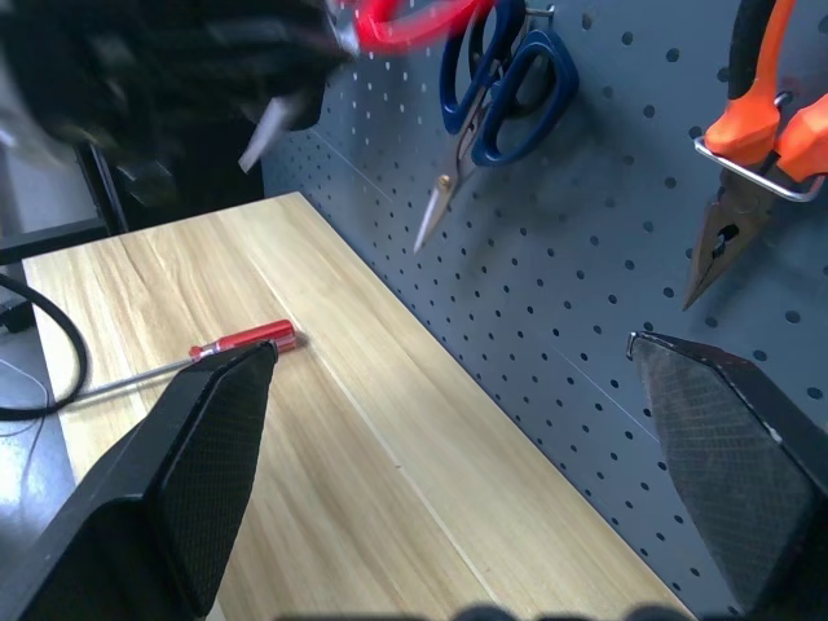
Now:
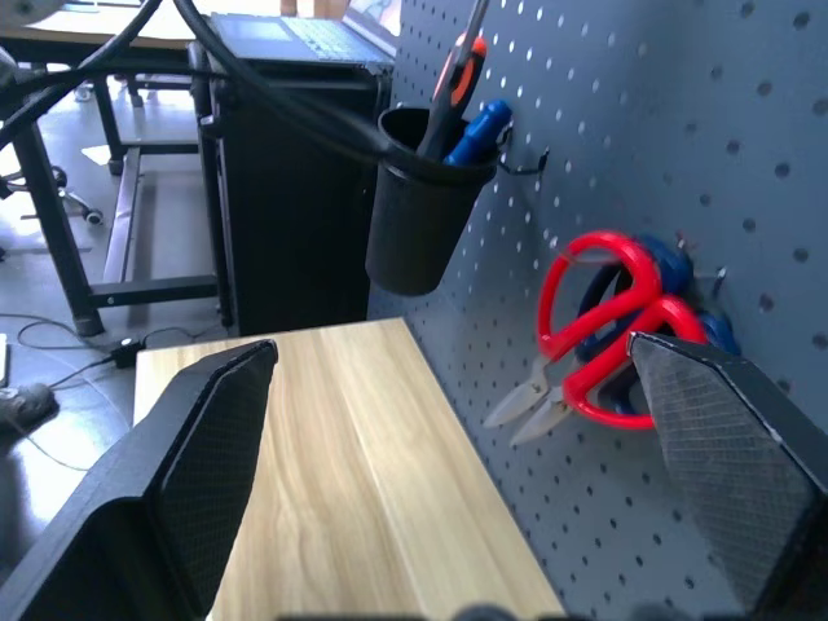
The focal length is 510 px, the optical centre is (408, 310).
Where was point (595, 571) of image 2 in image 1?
[501, 339]
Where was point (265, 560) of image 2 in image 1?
hidden
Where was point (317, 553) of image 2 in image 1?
hidden
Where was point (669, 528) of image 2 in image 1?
[548, 268]
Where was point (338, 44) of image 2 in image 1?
out of view
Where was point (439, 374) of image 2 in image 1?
[342, 231]
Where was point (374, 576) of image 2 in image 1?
[310, 396]
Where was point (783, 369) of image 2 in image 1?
[607, 74]
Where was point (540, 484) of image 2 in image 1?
[445, 288]
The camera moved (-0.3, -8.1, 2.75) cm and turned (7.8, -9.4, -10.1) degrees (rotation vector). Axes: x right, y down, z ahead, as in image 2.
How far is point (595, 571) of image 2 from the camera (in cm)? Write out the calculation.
Match in image 1: (501, 339)
Lens distortion: small
Without the rotation = (501, 339) rotated by (-7.8, 9.4, 10.1) degrees = (580, 437)
Parallax in y = 437 − 571 = -134 px
Pixels from centre = 437 − 310 = 127 px
Depth = (focal length × move down − pixels from centre × move ahead) ÷ parallax = (510 × (-8.1) − 127 × 2.75) ÷ (-134) = (-4131 − 349.25) ÷ (-134) = -4480.25 ÷ (-134) = 33.4 cm
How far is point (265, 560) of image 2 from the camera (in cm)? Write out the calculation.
Match in image 1: hidden, so can't triangulate
Depth ≈ 36.4 cm
